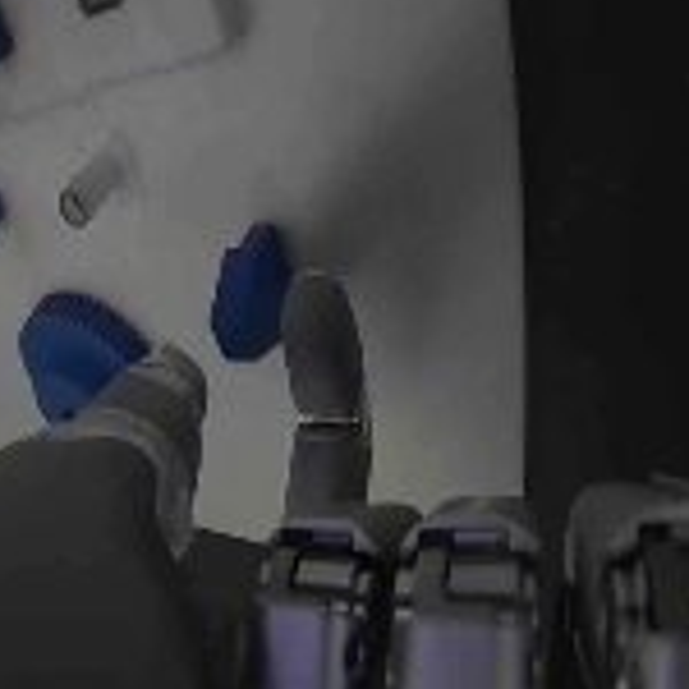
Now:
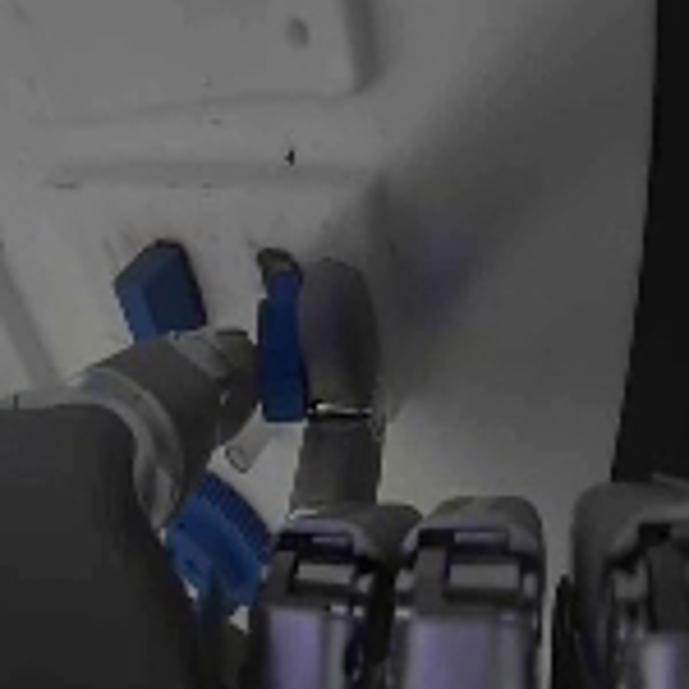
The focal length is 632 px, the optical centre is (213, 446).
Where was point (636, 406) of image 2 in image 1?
out of view
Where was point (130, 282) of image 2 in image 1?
out of view
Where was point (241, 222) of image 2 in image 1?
out of view
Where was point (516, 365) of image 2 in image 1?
out of view
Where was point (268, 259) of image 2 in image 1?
out of view
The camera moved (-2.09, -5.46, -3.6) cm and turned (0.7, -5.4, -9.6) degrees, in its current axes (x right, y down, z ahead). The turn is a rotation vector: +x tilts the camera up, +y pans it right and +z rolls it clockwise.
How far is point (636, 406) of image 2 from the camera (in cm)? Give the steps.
Match in image 1: out of view, so can't triangulate
Depth by eye ≈ 11.1 cm
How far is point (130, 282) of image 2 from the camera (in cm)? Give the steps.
Match in image 1: out of view, so can't triangulate
Depth by eye ≈ 16.1 cm
